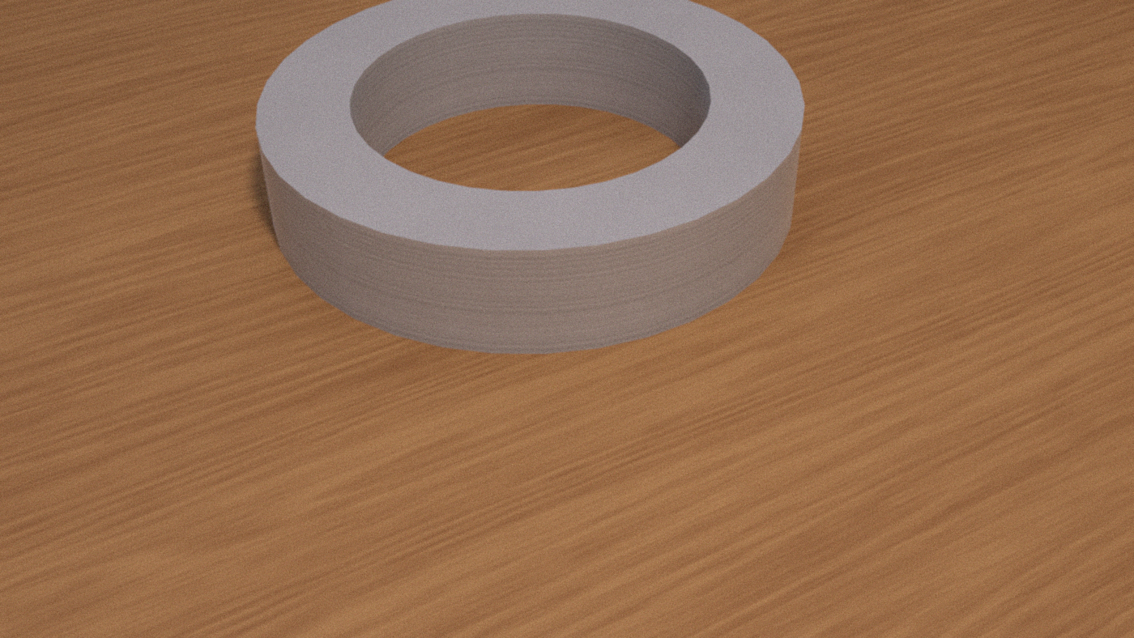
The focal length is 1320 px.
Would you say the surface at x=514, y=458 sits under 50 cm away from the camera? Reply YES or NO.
YES

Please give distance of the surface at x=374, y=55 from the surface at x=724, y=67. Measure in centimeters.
7.7 cm

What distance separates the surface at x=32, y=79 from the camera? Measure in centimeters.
33.7 cm

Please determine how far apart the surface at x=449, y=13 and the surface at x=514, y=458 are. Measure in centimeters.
12.7 cm

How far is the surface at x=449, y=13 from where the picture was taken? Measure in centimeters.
30.9 cm

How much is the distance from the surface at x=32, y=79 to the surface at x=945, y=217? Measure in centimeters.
22.7 cm

